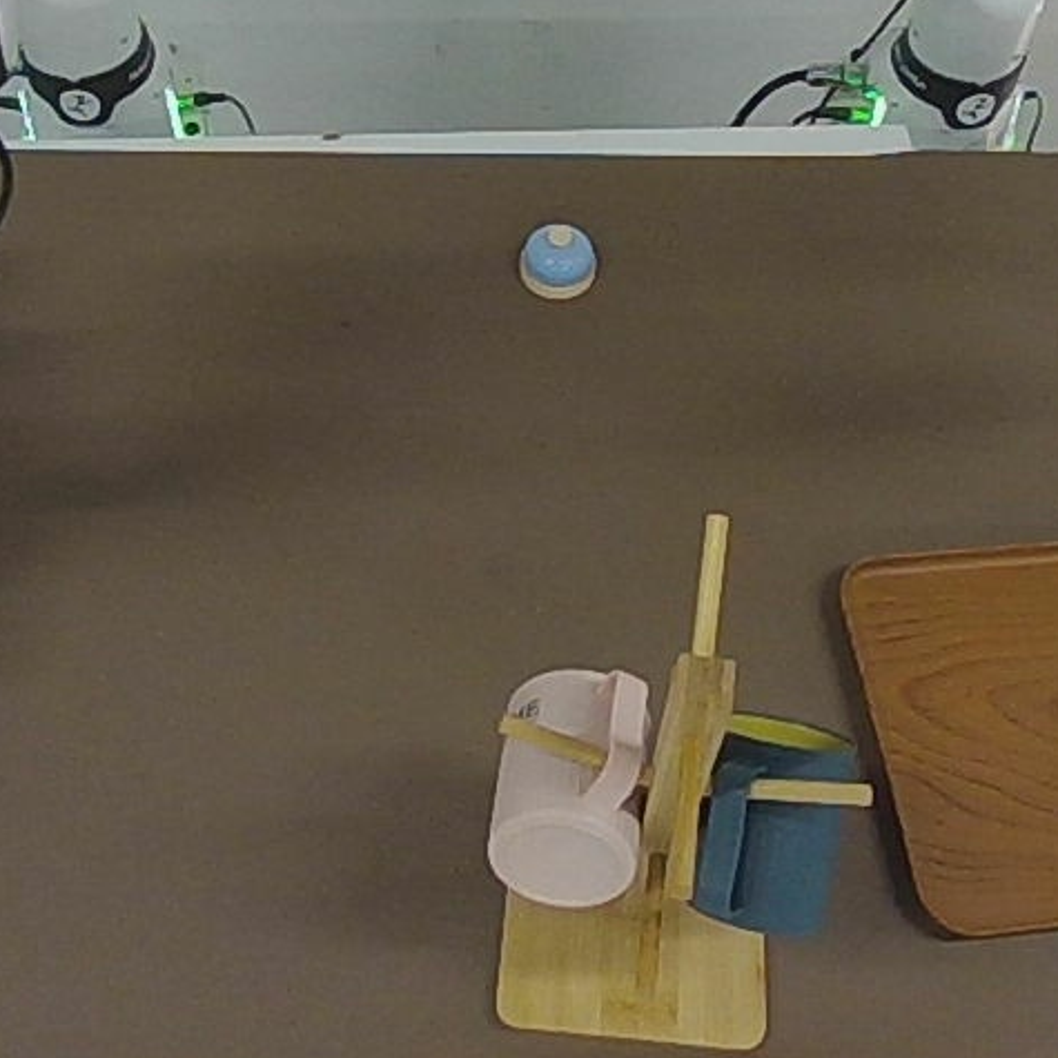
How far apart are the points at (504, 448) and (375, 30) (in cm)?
102.5
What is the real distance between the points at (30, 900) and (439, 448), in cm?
42.1
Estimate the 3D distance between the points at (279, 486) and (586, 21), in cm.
109.2
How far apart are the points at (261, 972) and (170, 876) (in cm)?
8.6
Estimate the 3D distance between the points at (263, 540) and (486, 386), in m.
0.216
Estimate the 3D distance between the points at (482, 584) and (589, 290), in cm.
28.9
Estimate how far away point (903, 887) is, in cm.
86.2
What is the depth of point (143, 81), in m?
1.304
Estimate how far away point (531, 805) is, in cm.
68.5
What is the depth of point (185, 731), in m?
0.921
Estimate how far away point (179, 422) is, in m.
1.068
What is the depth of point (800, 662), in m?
0.958
